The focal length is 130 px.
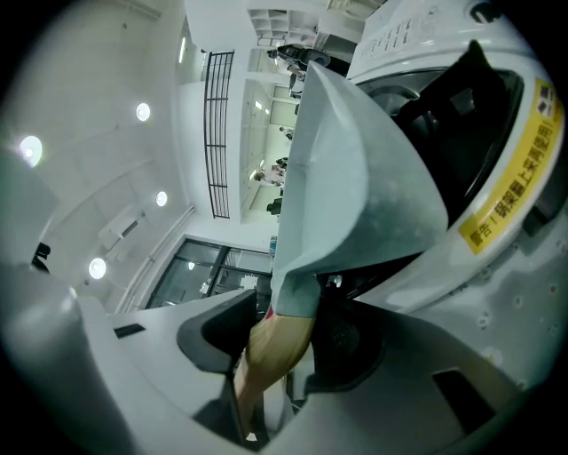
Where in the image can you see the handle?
(272, 351)

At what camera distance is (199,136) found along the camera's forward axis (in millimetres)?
3291

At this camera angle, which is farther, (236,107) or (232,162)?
(232,162)

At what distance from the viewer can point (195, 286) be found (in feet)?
12.727

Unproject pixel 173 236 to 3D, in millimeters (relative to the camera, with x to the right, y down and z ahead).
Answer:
(-4195, 364, 4277)

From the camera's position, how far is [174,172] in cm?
380.8

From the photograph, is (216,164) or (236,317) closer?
(236,317)

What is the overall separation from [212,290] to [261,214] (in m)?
3.698

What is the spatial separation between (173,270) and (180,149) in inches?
166.70

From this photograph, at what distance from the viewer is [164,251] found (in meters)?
3.841

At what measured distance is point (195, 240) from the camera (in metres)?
4.906

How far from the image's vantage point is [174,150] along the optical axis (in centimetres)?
339.8

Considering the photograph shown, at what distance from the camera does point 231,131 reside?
3.284m

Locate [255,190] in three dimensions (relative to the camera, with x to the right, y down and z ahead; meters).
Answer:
(-1.333, -1.718, 6.097)

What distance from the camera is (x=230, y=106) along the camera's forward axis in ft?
9.118

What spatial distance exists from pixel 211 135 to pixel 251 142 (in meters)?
1.362

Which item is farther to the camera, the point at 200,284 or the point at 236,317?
the point at 200,284

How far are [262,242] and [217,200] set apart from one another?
244.3 centimetres

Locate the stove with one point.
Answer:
(497, 205)
